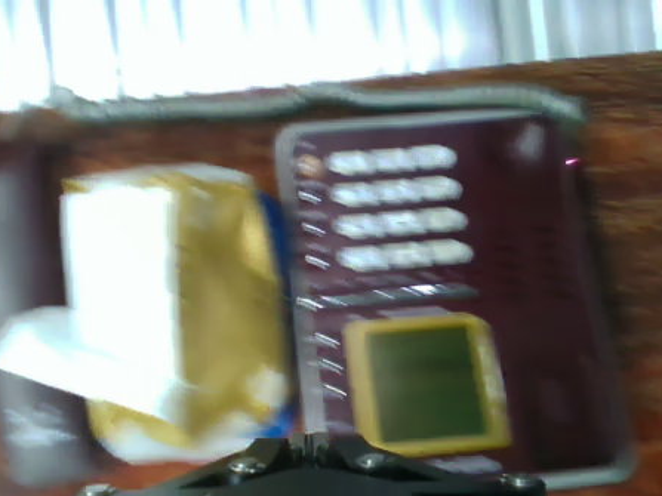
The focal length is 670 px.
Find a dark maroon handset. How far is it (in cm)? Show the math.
Position in the image: (433, 206)
Edges: (295, 320), (600, 288)
Apparent span = √((600 - 295)² + (320 - 288)²) = 307 px
True span ≈ 16.6 cm
Depth = focal length · true span / apparent span = 670 · 16.6 / 307 = 36.2 cm
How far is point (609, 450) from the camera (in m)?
0.34
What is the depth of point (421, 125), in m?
0.38
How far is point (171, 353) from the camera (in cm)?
30.5
